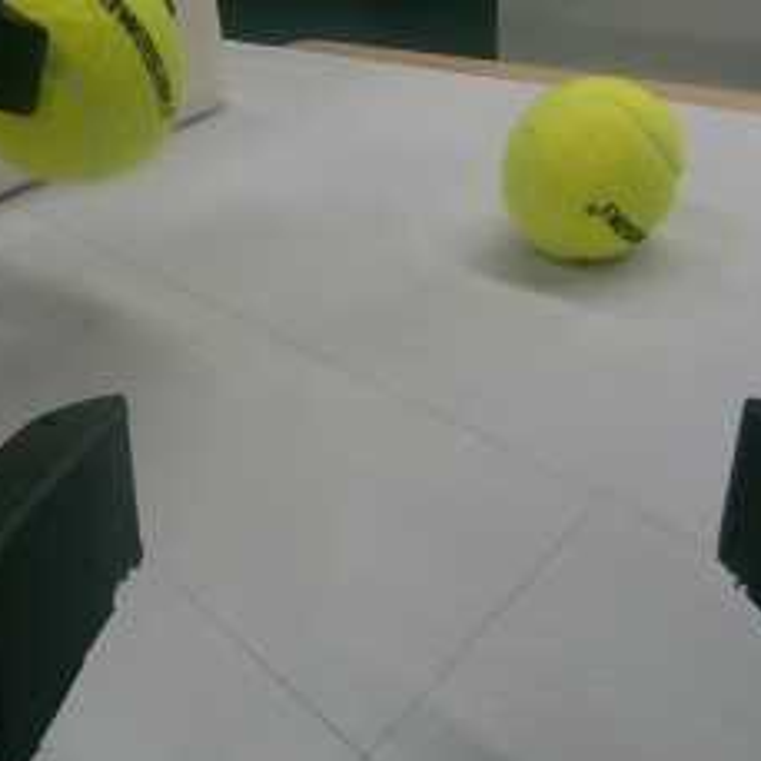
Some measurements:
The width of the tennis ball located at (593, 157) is 2.4 in.
